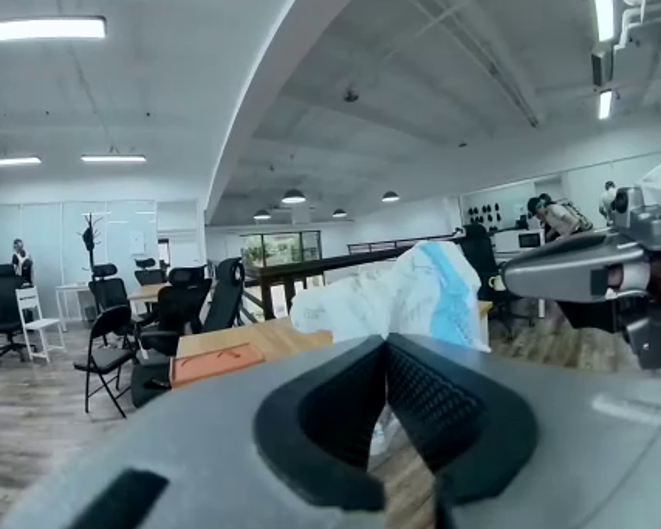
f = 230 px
Given point <257, 144> and point <342, 169>, return the one farther from the camera.
Point <342, 169>, by depth.
Does point <373, 110> or point <284, 65> sit farther from the camera?
Point <373, 110> is further away.
please estimate depth for point <390, 75>
Point <390, 75> sits about 2.76 metres away.
Is the gap between the camera and point <333, 31> smaller than 1 metre?
no
Let me know the depth of point <506, 47>.
Somewhere near 1.66 metres.
Judging from the image, how far is point <257, 144> from point <333, 31>?
The distance is about 3.08 metres.
